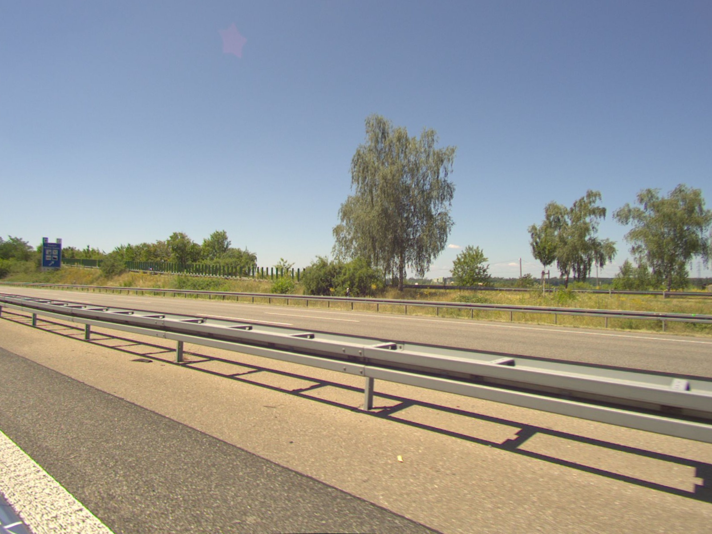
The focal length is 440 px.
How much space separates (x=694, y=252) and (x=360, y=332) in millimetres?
39761

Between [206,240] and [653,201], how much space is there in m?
53.2

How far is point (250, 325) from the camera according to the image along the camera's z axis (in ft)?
49.4

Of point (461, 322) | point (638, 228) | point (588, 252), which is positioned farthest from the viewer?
point (638, 228)

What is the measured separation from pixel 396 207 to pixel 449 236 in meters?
5.88

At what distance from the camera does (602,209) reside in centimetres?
4070

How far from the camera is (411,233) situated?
33.7 m

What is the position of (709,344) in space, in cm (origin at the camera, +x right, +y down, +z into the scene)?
(1097, 235, 1454)

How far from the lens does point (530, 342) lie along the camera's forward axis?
1288 cm

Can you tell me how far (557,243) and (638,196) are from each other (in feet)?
53.5

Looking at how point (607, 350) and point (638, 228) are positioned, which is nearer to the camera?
point (607, 350)

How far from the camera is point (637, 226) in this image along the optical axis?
43.2 m

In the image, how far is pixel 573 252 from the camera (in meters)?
38.9

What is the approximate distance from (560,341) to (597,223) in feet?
101

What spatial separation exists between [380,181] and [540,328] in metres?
16.0

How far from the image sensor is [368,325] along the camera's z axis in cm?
1740

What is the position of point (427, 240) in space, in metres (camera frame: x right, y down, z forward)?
(5.27, -1.92, 33.23)

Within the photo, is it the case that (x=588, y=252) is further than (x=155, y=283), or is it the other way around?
(x=155, y=283)

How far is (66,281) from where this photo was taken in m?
68.0

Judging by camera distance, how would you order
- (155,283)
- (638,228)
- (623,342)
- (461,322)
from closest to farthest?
(623,342), (461,322), (638,228), (155,283)

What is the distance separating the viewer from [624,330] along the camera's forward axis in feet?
61.2

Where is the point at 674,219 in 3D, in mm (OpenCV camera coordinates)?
(27454, -4013, 40109)

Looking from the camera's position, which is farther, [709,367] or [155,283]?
[155,283]
